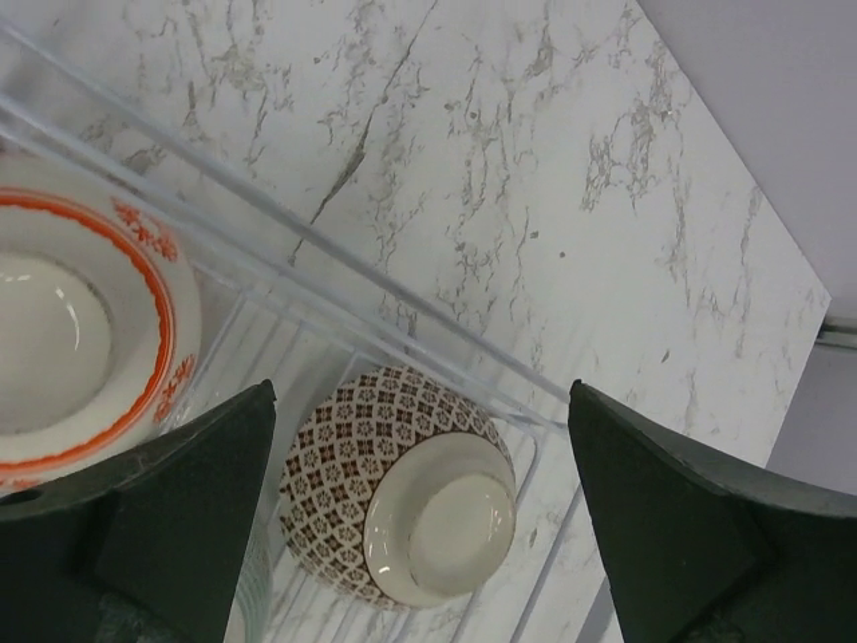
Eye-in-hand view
**Give the distance from the end effector fingertips to the brown patterned bowl at x=363, y=444. Report lengths in centimeters.**
7.3 cm from the fingertips.

**Give the distance from the end effector fingertips to the red-rimmed white bowl at x=67, y=336. Report lengths in centimeters.**
9.7 cm from the fingertips.

